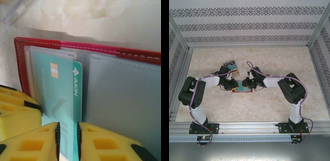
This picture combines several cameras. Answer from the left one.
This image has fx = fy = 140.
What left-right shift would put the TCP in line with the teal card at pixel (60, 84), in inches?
left 0.2 inches
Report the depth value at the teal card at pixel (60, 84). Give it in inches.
4.1 inches
